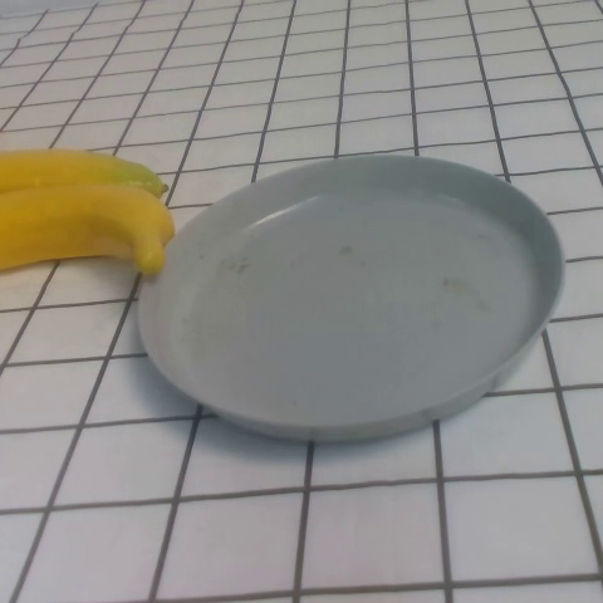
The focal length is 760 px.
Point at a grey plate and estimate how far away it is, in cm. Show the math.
Location: (351, 295)
Edge pixels: (138, 322), (563, 275)
Apparent size = √((563 - 138)² + (322 - 275)²) = 428 px
Actual size ≈ 18.7 cm
Depth = focal length · actual size / apparent size = 760 · 18.7 / 428 = 33.2 cm
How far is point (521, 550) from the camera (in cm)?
25.1
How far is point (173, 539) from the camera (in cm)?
27.2
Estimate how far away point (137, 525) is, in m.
0.28
